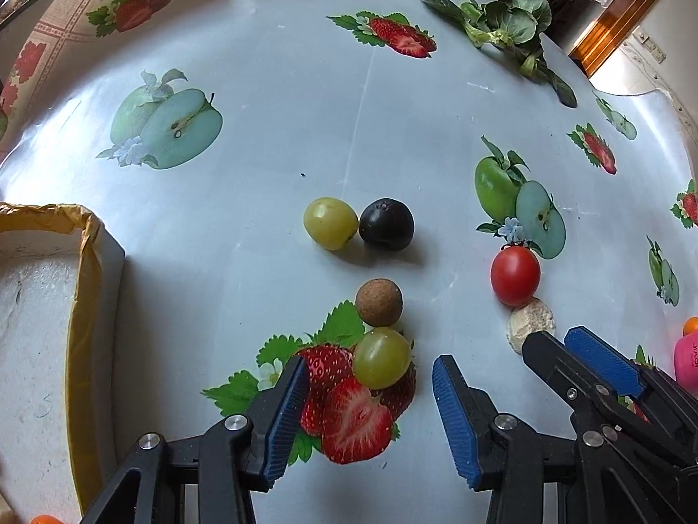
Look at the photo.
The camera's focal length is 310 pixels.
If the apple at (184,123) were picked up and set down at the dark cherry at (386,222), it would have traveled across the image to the right.
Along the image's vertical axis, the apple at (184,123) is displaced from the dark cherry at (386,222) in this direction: up.
